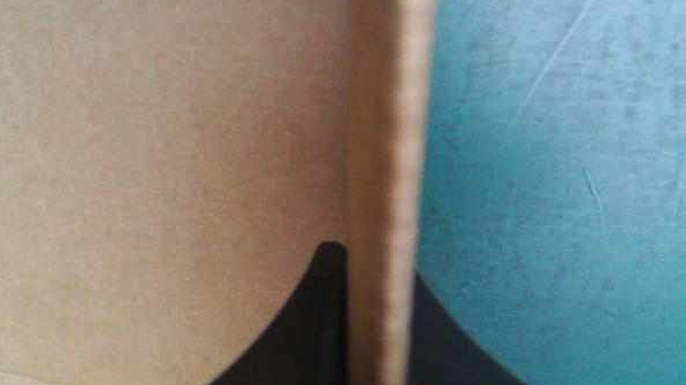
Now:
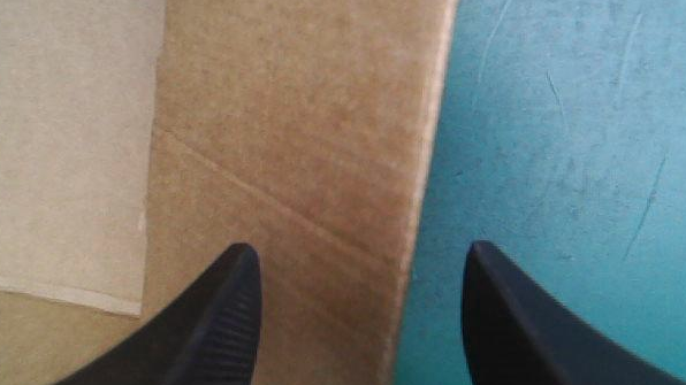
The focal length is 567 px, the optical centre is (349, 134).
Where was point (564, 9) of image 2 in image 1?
[613, 91]
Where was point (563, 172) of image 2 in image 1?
[597, 292]
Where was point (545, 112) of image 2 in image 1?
[578, 217]
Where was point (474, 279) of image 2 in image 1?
on the gripper
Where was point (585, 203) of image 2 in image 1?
[621, 331]
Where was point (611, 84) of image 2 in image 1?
[667, 188]
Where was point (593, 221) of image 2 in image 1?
[630, 351]
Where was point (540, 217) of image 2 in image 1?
[564, 343]
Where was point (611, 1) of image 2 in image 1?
[676, 84]
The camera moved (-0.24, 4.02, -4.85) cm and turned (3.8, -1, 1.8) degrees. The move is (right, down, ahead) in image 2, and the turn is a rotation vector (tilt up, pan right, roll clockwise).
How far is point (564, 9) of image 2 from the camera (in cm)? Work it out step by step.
Same point in image 1: (613, 91)
Lens distortion: small
Corrected for the turn = (613, 91) rotated by (-3.8, 1, -1.8) degrees = (623, 120)
Disparity in y = 120 - 9 = 111 px
Pixels from centre = 120 - 134 = -14 px
Depth = (focal length * move down - pixels from centre * move ahead) / disparity = (567 * 4.02 - (-14) * (-4.85)) / 111 = (2279.34 - 67.9) / 111 = 2211.44 / 111 = 19.9 cm
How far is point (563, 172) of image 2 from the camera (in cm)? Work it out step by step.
Same point in image 1: (597, 292)
Lens distortion: small
Corrected for the turn = (597, 292) rotated by (-3.8, 1, -1.8) degrees = (620, 326)
Disparity in y = 326 - 172 = 154 px
Pixels from centre = 326 - 134 = 192 px
Depth = (focal length * move down - pixels from centre * move ahead) / disparity = (567 * 4.02 - 192 * (-4.85)) / 154 = (2279.34 - (-931.2)) / 154 = 3210.54 / 154 = 20.8 cm
